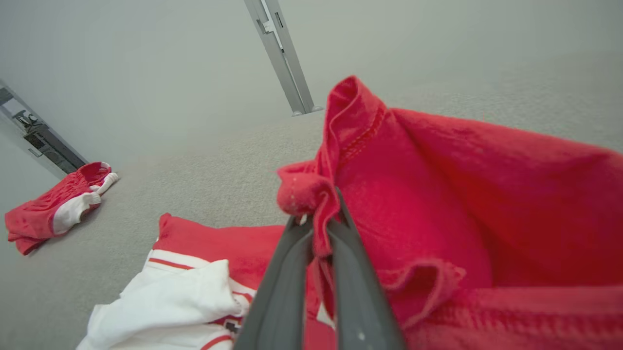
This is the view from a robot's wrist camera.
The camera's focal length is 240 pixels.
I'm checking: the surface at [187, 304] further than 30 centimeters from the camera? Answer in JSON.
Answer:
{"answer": false}
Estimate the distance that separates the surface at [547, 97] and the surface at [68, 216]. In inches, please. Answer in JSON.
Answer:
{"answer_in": 25.3}
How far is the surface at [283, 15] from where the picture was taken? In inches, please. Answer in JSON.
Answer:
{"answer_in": 23.1}
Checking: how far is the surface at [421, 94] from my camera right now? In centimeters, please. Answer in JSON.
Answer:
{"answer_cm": 32.8}
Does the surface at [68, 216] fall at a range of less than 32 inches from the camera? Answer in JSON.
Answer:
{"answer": true}
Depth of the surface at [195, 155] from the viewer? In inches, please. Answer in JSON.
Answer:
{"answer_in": 16.6}
